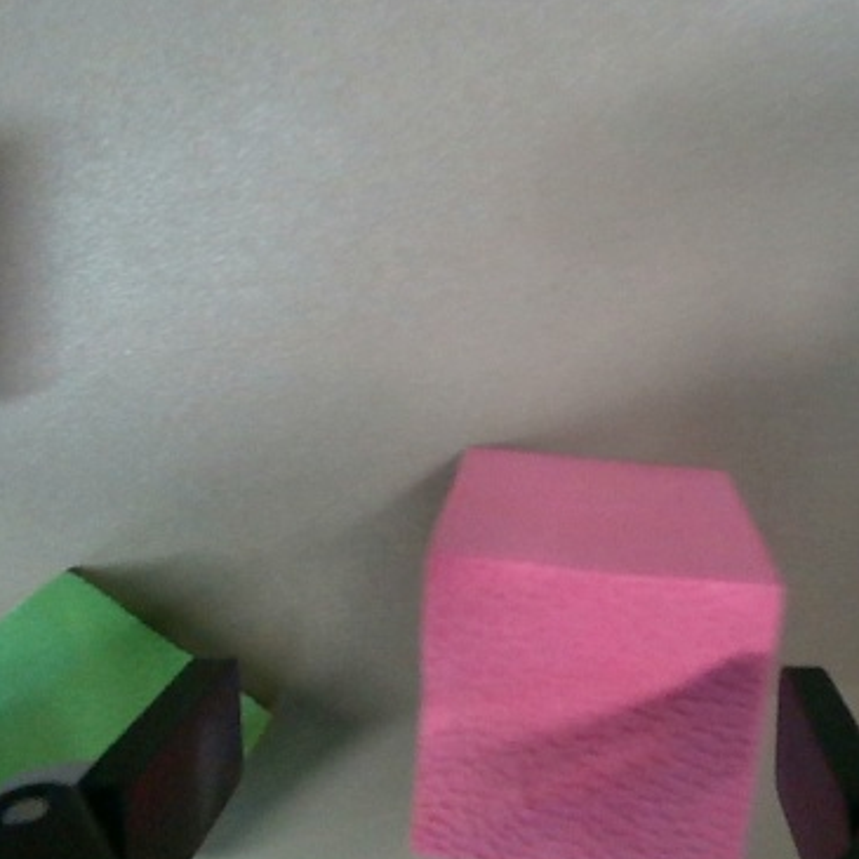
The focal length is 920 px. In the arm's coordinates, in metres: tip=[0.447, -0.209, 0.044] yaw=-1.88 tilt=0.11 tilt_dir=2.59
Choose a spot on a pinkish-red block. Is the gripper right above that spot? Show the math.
Pinkish-red block: at (598, 697)
Spot straight below the gripper: (510, 712)
Offset right in the picture ≈ 0.016 m
Offset up in the picture ≈ 0.008 m
Picture right, in the arm's axes = (cos(yaw), sin(yaw)) = (cos(-1.88), sin(-1.88)) = (-0.304, -0.953)
Picture up, in the arm's axes = (-sin(yaw), cos(yaw)) = (0.953, -0.304)
Move = offset right × picture right + offset up × picture up = 0.016 × (-0.304, -0.953) + 0.008 × (0.953, -0.304) = (0.003, -0.018) m
Target = tip + move = (0.447, -0.209) + (0.003, -0.018) = (0.450, -0.227) m
Distance to move = √(0.003² + (-0.018)²) = 0.018 m
Lined up (within 0.02 m)? 0.018 < 0.02, so yes
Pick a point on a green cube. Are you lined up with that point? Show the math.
Green cube: at (8, 697)
Spot straight below the gripper: (510, 712)
Offset right in the picture ≈ -0.100 m
Offset up in the picture ≈ -0.003 m
Picture right, in the arm's axes = (cos(yaw), sin(yaw)) = (cos(-1.88), sin(-1.88)) = (-0.304, -0.953)
Picture up, in the arm's axes = (-sin(yaw), cos(yaw)) = (0.953, -0.304)
Move = offset right × picture right + offset up × picture up = -0.100 × (-0.304, -0.953) + (-0.003) × (0.953, -0.304) = (0.028, 0.096) m
Target = tip + move = (0.447, -0.209) + (0.028, 0.096) = (0.475, -0.113) m
Distance to move = √(0.028² + 0.096²) = 0.100 m
Lined up (within 0.02 m)? 0.100 ≥ 0.02, so no
